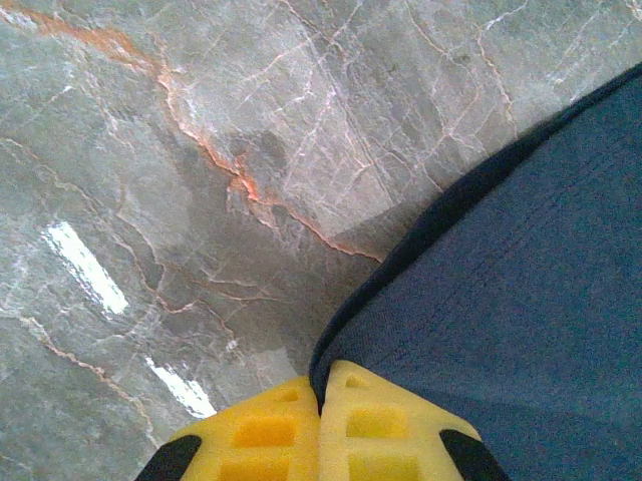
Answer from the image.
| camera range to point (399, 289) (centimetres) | 13.5 |
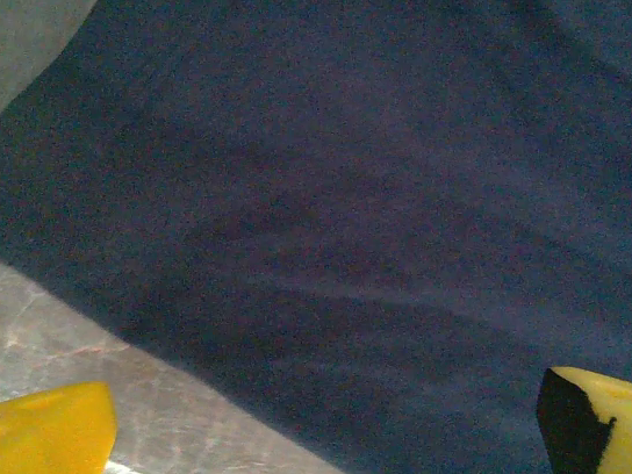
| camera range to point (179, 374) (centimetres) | 14.3 |
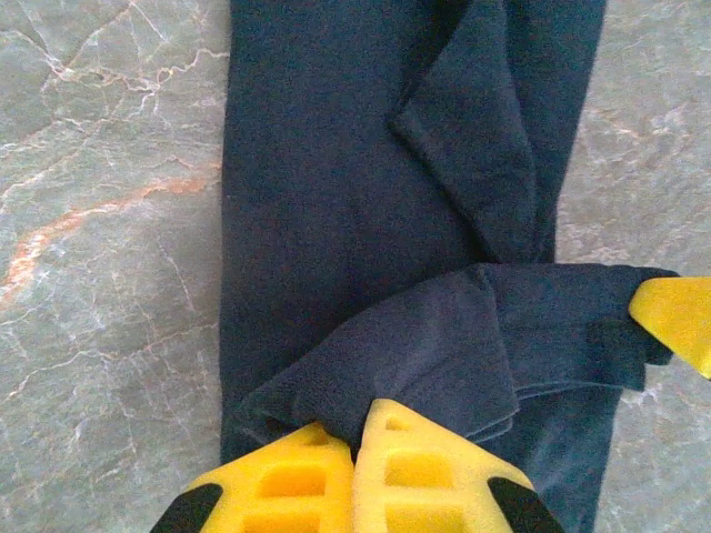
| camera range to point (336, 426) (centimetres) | 8.2 |
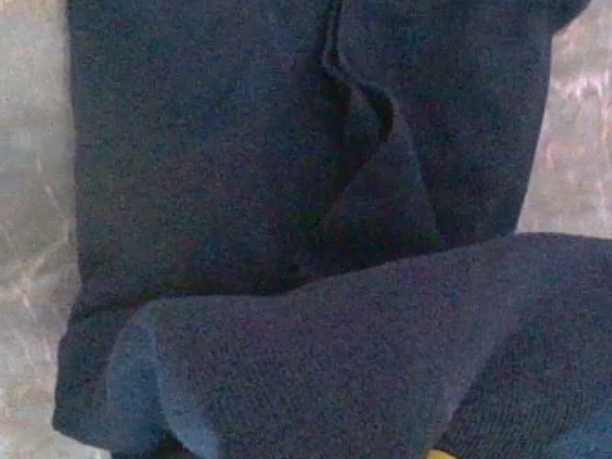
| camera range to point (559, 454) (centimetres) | 10.8 |
